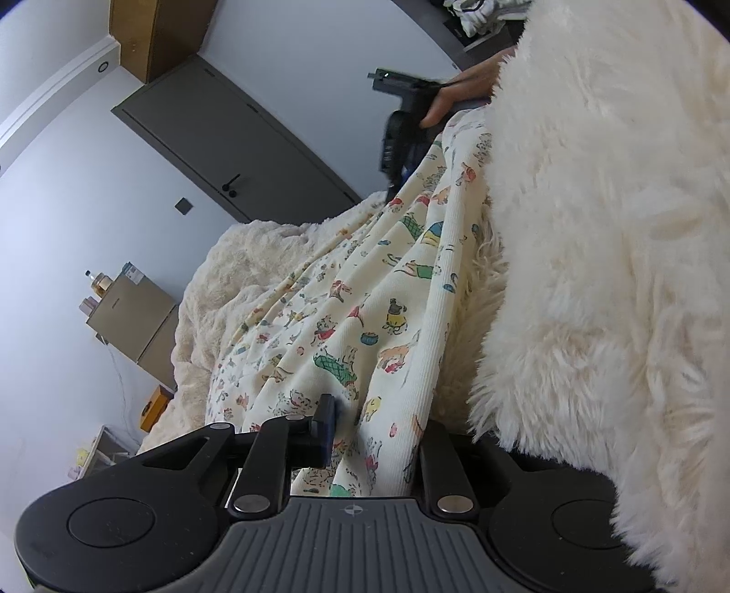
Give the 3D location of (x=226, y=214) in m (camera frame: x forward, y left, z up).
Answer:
(2.008, 0.857, 0.700)

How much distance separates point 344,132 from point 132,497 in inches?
92.45

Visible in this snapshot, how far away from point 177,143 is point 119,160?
40.7cm

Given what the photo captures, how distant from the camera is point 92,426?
1537 millimetres

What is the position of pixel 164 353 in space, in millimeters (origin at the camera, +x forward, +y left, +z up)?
(1514, 969, -144)

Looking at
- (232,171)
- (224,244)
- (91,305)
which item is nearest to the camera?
(224,244)

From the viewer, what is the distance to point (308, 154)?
228.5cm

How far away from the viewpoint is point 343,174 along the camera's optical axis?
2380 mm

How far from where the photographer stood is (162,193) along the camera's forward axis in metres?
1.784

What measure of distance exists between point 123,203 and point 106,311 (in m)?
0.779

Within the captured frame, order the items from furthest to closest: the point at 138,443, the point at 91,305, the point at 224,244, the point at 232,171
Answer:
the point at 232,171 → the point at 138,443 → the point at 91,305 → the point at 224,244

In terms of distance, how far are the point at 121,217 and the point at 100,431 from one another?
126.8 cm

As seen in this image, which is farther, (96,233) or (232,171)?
(232,171)

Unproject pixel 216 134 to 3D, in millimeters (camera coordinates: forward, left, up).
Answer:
(1921, 967, 1270)

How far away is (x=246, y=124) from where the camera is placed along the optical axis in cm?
202.8

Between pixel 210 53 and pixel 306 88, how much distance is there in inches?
34.37

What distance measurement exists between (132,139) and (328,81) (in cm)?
131.1

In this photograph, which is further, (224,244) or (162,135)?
(162,135)

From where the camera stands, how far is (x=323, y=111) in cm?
192.7

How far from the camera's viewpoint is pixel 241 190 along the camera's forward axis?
2.039 meters

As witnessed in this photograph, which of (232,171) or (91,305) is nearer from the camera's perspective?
(91,305)

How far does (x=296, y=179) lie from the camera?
2.241 meters

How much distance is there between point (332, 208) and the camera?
7.845ft
